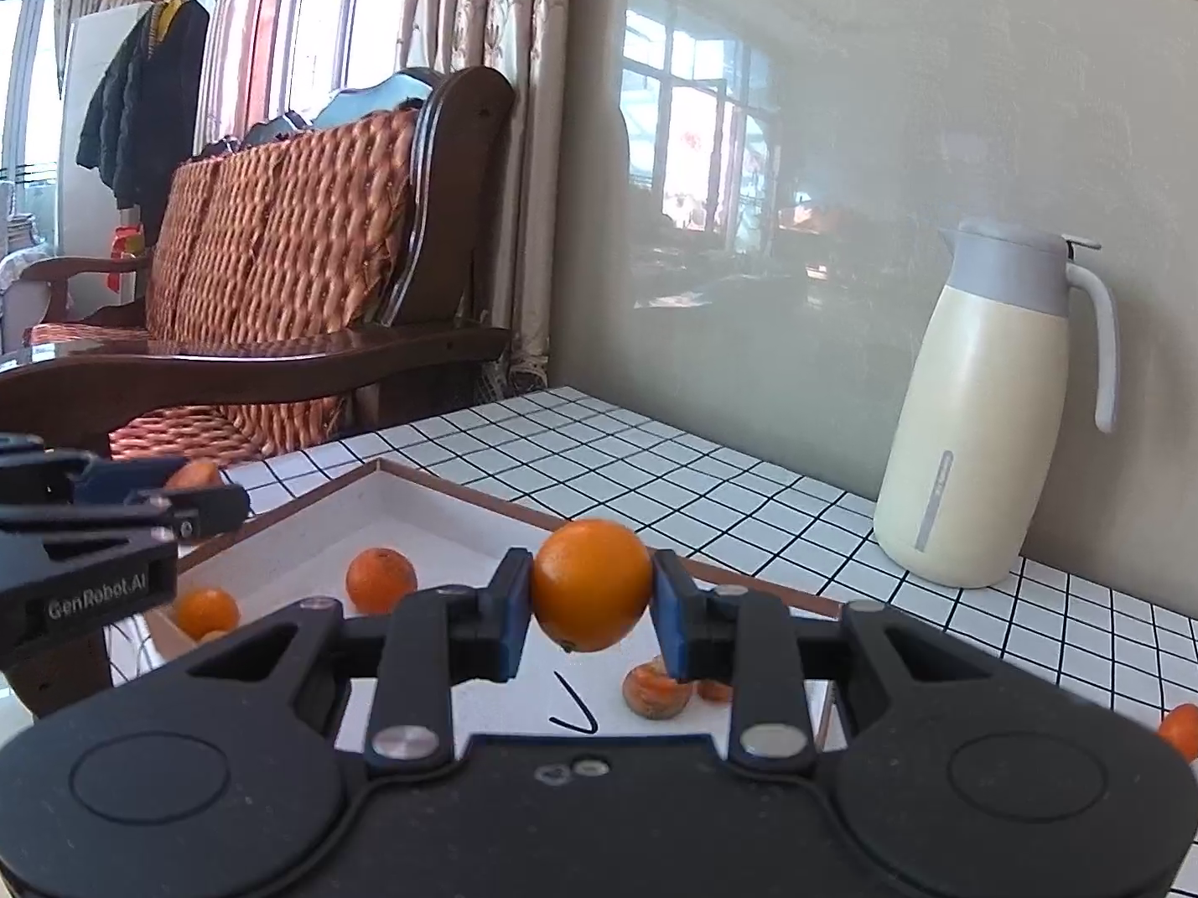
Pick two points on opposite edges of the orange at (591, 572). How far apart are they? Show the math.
Actual span ≈ 2.9 cm
Opposite edges: (591, 518), (591, 651)
Span in the image = 651 - 518 = 133 px
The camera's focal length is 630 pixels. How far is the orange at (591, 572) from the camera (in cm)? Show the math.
Distance = focal length · actual span / span in the image = 630 · 2.9 / 133 = 13.7 cm
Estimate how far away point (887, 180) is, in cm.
52.4
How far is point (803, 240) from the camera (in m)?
0.598
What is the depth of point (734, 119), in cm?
62.0
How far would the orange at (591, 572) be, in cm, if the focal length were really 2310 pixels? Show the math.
Distance = focal length · actual span / span in the image = 2310 · 2.9 / 133 = 50.4 cm
